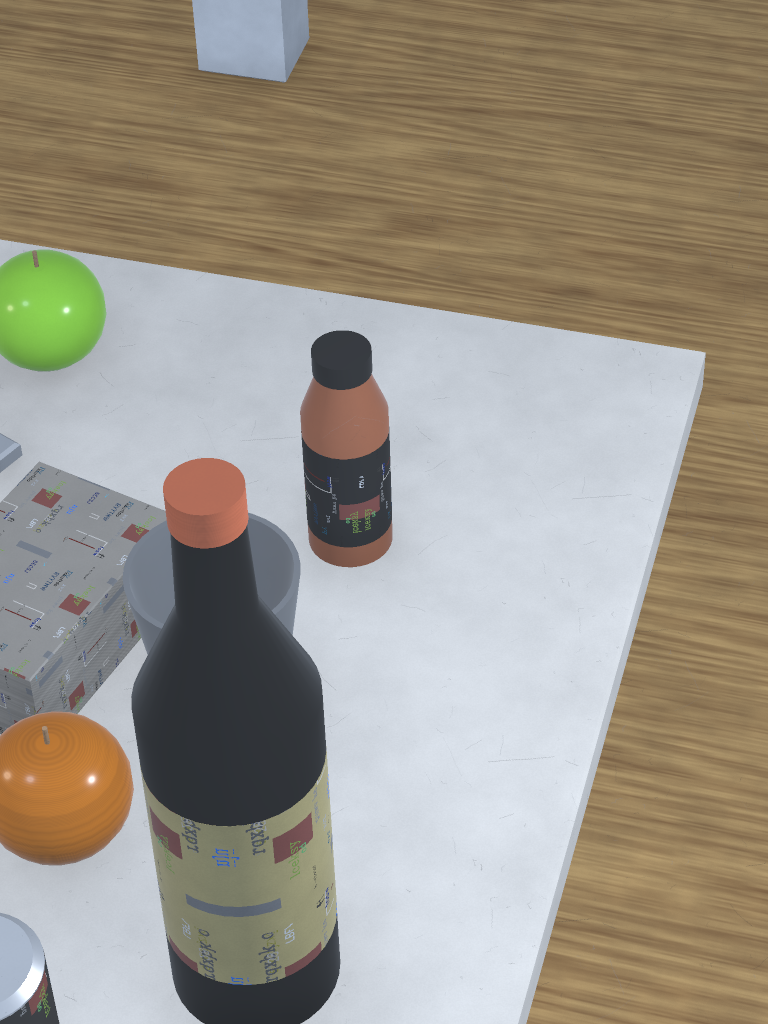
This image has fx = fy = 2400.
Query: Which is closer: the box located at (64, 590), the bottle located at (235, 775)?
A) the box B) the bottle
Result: B
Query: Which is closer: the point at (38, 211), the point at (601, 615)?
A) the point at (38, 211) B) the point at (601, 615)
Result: B
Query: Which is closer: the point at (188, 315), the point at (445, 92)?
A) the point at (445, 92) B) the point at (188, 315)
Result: B
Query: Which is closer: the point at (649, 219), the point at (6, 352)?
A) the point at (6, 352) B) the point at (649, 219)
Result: A
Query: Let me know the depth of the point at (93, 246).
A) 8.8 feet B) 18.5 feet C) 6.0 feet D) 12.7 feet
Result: A
